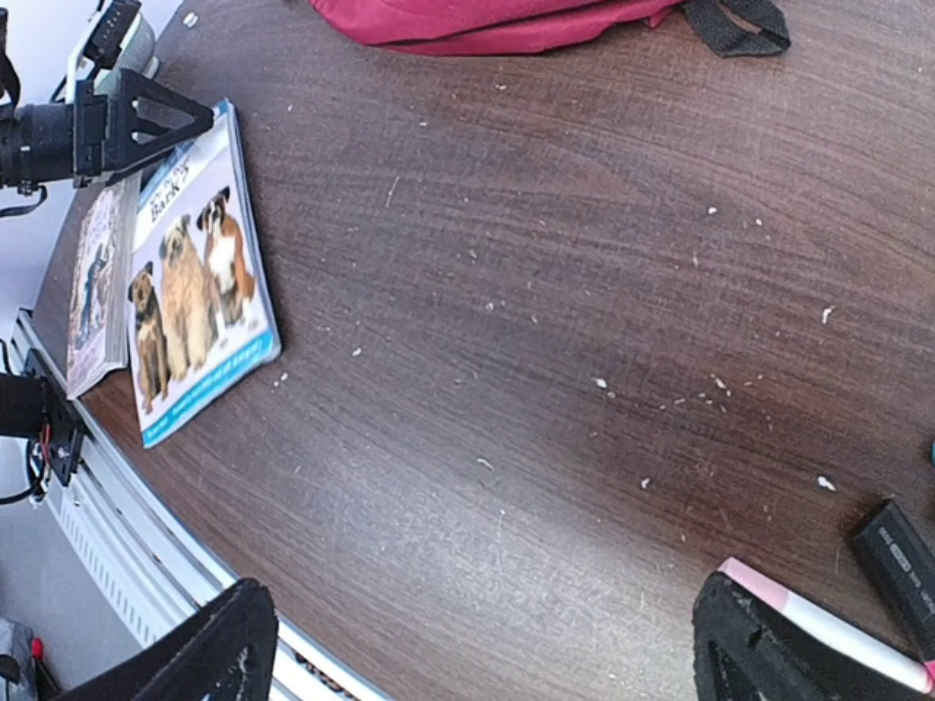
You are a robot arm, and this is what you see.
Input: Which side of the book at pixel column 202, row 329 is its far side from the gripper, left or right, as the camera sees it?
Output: left
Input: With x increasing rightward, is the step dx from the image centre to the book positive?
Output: no
